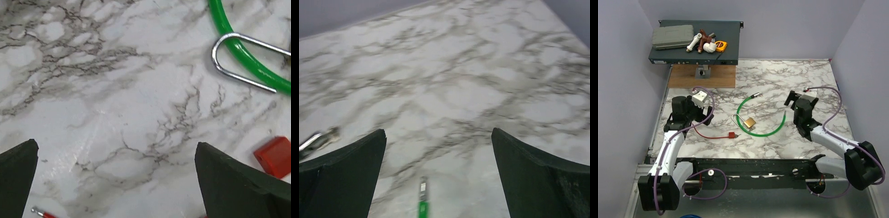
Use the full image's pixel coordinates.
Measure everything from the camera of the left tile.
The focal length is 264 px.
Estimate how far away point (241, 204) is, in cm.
9.1
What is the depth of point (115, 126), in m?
0.27
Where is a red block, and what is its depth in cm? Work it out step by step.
Pixel: (277, 156)
Opposite edges: (268, 142), (288, 173)
Span in pixels = √((288 − 268)² + (173 − 142)²) = 37 px
Actual span ≈ 3.4 cm
Distance = focal length × actual span / span in pixels = 264 × 3.4 / 37 = 24.3 cm
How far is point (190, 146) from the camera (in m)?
0.27
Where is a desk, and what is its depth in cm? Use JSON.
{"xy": [79, 86], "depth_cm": 27.8}
